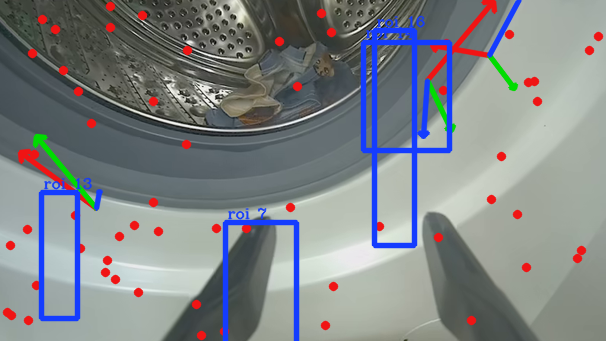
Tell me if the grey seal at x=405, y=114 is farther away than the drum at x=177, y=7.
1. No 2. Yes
1
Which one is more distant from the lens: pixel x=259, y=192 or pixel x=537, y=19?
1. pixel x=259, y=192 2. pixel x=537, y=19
1
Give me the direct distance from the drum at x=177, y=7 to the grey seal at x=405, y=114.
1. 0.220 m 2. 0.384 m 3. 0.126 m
2
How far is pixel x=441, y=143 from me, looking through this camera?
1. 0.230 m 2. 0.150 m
1
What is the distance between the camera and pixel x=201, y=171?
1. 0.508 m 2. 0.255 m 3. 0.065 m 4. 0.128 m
2
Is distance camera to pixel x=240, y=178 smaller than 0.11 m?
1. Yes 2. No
2
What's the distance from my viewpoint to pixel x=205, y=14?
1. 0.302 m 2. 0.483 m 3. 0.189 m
2
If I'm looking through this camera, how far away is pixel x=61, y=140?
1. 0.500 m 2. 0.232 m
2
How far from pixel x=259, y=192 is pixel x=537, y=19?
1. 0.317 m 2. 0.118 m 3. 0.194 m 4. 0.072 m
3
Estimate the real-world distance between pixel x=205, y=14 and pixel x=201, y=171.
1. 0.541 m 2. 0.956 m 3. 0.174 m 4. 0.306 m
4
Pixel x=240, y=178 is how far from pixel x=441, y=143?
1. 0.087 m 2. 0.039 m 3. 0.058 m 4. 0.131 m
4
